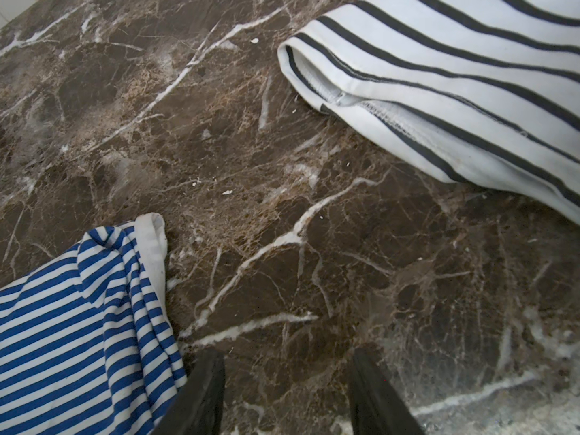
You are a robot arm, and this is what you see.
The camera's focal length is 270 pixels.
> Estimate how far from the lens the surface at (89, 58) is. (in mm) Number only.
255
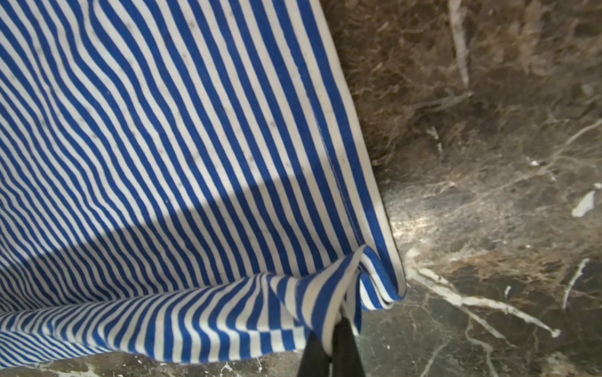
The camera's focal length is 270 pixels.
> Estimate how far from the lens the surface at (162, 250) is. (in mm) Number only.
169
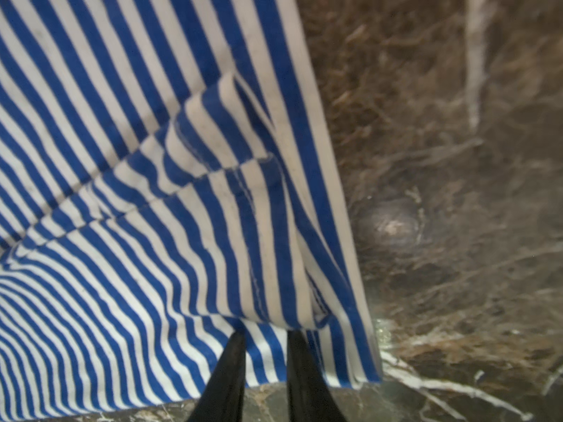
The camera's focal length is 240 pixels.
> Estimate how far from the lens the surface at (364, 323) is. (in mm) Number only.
89
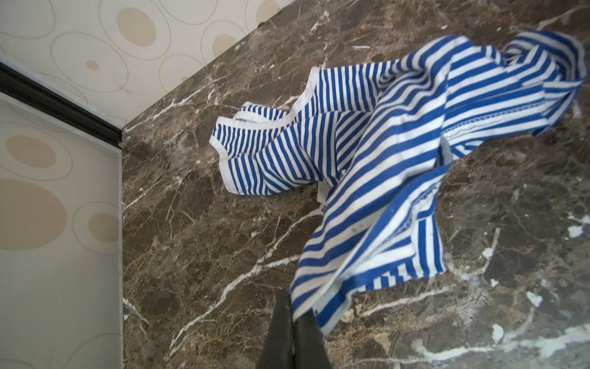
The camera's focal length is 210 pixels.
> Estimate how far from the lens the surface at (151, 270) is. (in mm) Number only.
303
